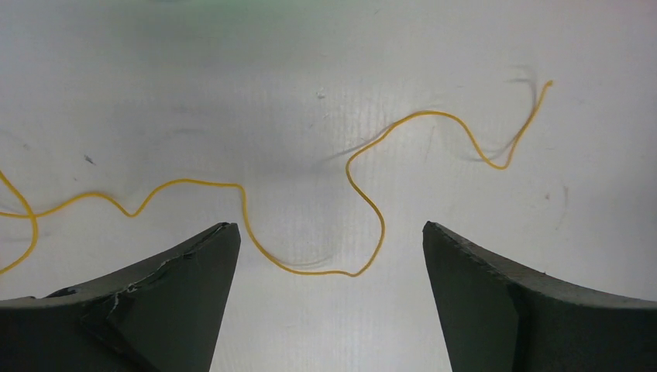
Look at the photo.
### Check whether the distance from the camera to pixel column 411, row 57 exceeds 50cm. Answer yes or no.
no

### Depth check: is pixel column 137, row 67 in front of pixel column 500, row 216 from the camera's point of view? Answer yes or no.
yes

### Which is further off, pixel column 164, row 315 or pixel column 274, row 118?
pixel column 274, row 118

